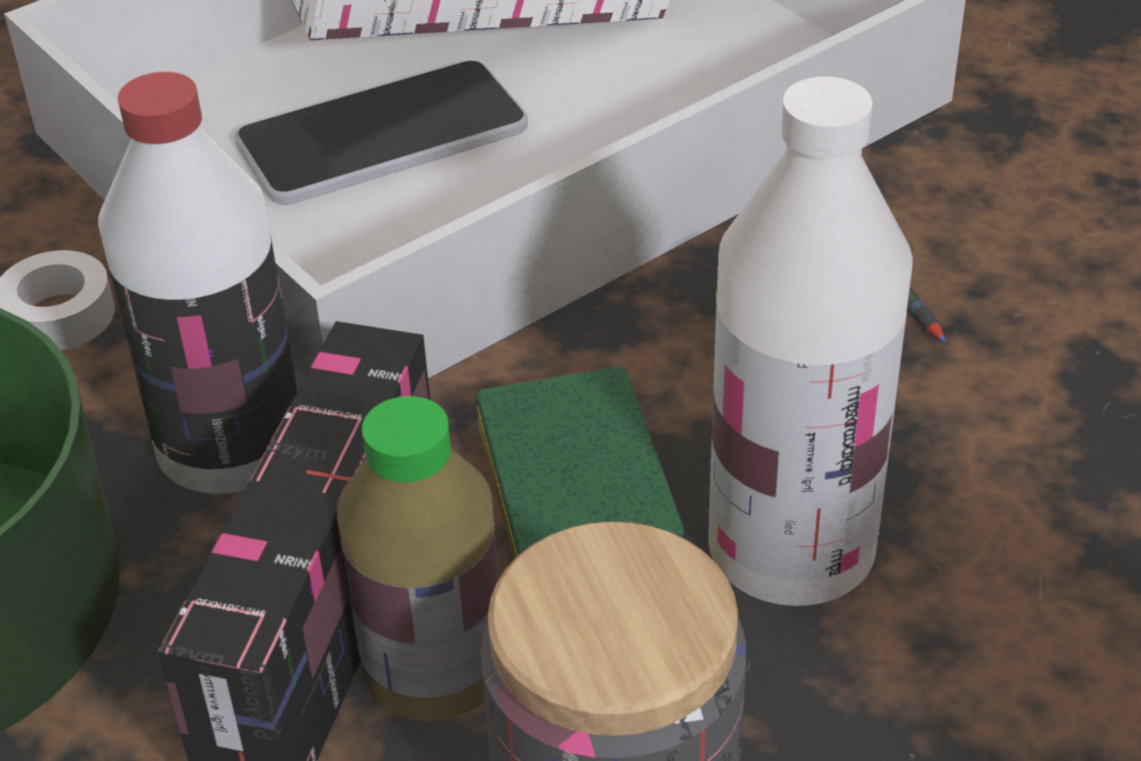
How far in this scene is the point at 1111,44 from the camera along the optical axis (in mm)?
1053

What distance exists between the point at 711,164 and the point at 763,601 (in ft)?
0.817

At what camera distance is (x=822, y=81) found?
64.0cm

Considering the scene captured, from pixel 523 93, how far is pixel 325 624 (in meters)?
0.425

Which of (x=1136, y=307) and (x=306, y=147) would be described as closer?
(x=1136, y=307)

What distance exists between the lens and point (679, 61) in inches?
41.19

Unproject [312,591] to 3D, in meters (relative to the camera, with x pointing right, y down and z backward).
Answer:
(-0.093, 0.076, -0.668)

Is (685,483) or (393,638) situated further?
(685,483)

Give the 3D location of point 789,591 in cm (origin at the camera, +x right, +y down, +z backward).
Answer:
(8.8, 8.5, -75.0)

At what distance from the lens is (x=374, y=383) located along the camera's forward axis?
73.2 cm

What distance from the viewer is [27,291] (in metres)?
0.899

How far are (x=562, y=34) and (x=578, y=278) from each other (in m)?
0.232

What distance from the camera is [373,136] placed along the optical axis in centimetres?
98.5

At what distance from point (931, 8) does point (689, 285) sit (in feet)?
0.659

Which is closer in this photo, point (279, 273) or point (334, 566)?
point (334, 566)

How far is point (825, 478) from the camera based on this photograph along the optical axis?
70.6cm

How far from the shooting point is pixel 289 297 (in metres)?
0.813
